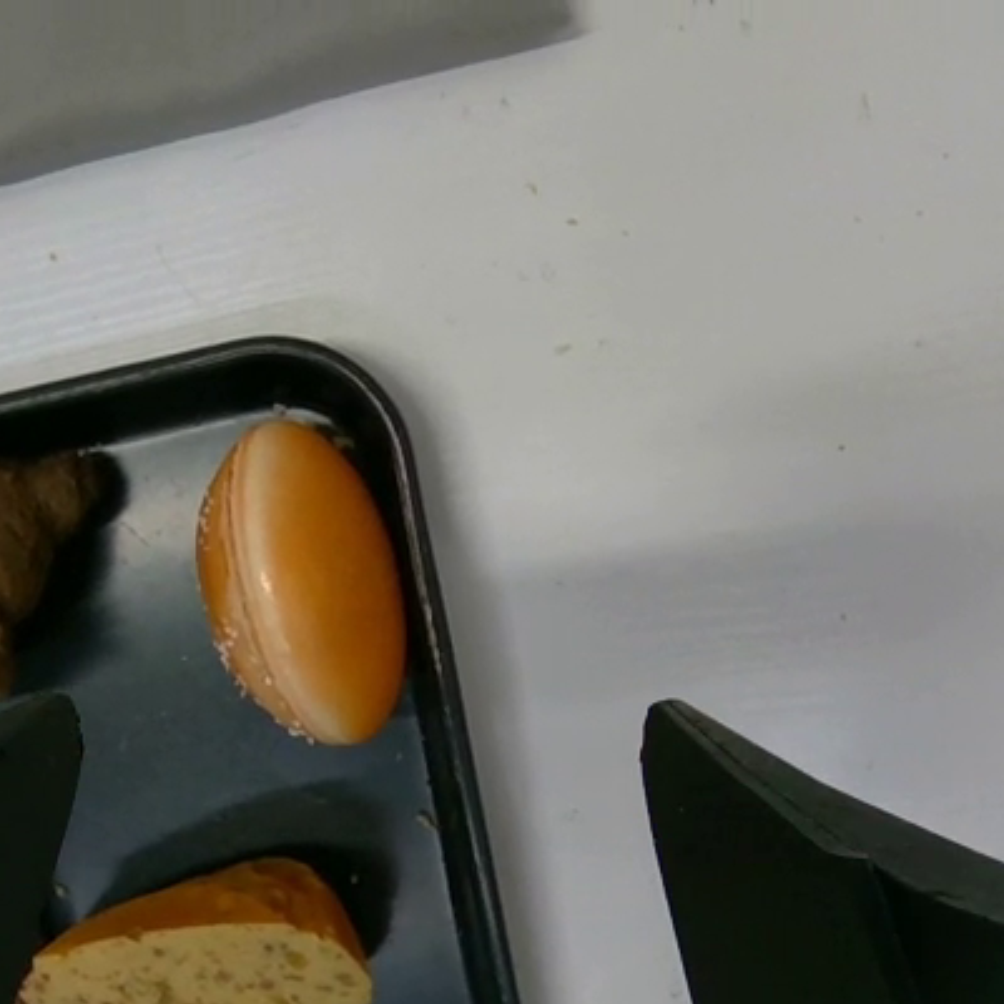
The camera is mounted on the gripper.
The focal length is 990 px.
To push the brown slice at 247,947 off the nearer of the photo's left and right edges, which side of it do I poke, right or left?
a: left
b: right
b
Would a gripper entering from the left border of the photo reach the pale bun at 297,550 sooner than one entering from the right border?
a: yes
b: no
a
